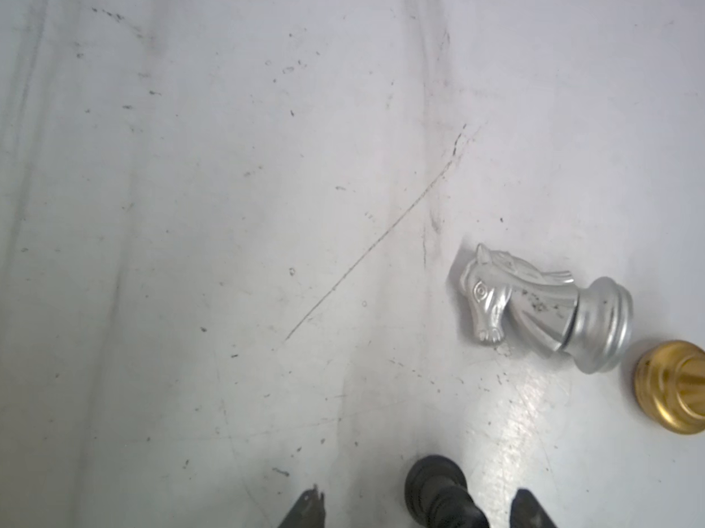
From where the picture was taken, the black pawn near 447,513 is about 3 inches away.
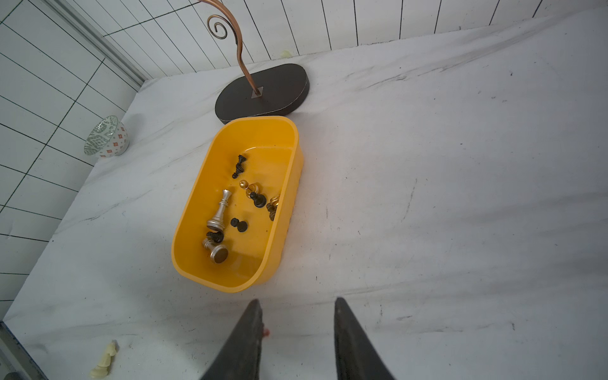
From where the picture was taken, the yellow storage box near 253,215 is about 14 inches away.
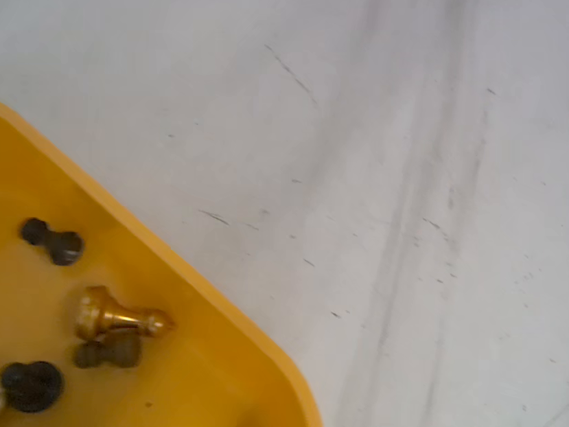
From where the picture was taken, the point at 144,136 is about 11 inches away.
